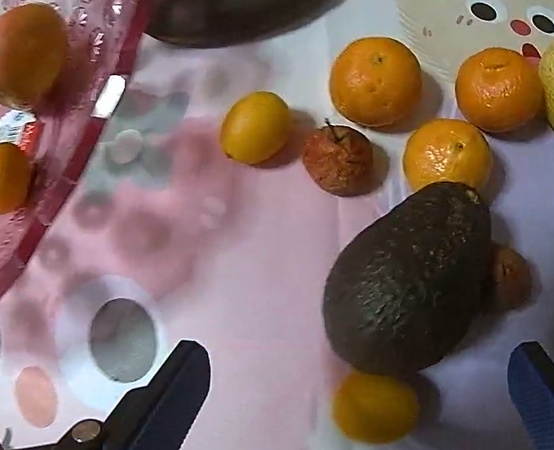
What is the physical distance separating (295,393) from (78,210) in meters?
0.15

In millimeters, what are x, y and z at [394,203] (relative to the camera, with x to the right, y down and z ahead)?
(56, -10, 193)

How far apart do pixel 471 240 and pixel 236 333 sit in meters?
0.11

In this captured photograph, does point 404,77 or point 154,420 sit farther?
point 404,77

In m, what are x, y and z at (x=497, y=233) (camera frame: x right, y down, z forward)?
(0.107, 0.004, 0.182)

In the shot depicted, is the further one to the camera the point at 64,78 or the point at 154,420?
the point at 64,78

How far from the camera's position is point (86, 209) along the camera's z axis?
0.22m

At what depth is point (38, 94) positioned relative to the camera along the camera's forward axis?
21.2 cm

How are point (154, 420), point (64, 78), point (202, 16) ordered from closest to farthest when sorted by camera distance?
point (154, 420), point (202, 16), point (64, 78)

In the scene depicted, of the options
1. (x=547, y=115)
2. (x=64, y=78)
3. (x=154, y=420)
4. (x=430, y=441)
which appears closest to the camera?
(x=154, y=420)

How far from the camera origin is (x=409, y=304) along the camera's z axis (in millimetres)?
130

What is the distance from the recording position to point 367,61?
17.9cm

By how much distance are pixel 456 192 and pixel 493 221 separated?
55 millimetres

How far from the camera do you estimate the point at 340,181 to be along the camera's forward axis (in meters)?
0.18

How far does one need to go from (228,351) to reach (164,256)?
5.6 cm

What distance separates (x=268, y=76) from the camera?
0.22 metres

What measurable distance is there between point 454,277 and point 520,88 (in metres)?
0.10

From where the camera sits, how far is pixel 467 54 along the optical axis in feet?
0.70

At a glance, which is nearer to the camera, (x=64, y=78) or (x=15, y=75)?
(x=15, y=75)

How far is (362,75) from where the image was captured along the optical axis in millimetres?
180

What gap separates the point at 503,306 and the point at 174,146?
182mm

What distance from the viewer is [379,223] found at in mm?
148

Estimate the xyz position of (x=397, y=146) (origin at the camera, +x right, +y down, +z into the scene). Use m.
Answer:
(0.060, -0.040, 0.201)
